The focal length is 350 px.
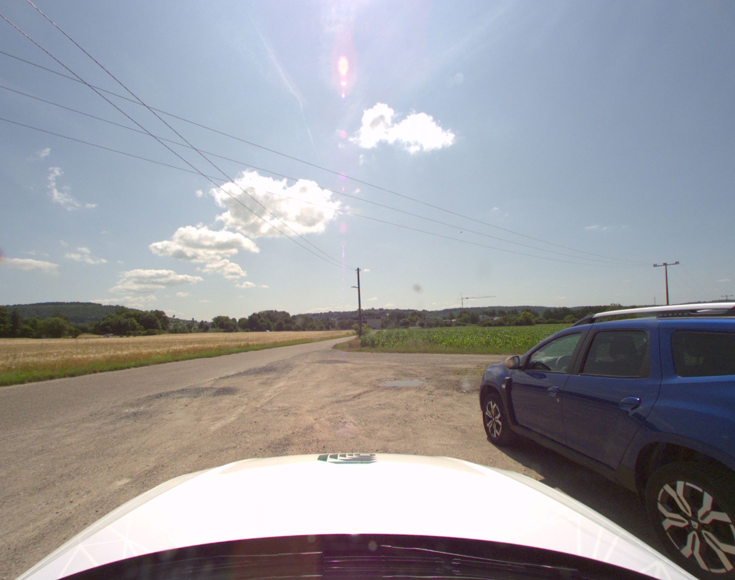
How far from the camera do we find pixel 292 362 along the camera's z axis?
15478 mm

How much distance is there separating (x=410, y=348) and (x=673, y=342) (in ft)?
56.7

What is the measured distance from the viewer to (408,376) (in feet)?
36.6

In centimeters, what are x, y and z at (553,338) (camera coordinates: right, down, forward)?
(196, 51, 390)

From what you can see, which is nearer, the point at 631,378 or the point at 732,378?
the point at 732,378

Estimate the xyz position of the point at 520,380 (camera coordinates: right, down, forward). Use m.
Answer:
(1.76, 1.05, 4.20)

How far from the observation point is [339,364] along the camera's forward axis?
14638 millimetres

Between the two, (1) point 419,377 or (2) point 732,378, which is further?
(1) point 419,377

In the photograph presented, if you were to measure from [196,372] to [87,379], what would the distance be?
3.15 m

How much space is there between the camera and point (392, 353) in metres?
19.4

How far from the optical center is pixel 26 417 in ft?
18.7

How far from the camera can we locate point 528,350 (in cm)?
429

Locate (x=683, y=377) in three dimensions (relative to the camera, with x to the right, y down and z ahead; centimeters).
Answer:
(204, 57, 243)

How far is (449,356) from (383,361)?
3.30 m

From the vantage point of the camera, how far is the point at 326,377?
35.9ft

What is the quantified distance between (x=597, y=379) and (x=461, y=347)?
17045 mm

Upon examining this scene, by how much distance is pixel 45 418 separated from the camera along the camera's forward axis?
569 cm

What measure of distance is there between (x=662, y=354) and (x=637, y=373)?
0.71ft

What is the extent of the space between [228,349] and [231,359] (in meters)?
5.99

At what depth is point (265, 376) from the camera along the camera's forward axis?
35.8 ft

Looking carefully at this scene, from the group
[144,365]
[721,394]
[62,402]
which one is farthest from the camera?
[144,365]

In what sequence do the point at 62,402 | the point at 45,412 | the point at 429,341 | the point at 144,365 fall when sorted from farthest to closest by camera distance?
the point at 429,341, the point at 144,365, the point at 62,402, the point at 45,412

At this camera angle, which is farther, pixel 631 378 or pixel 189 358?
pixel 189 358
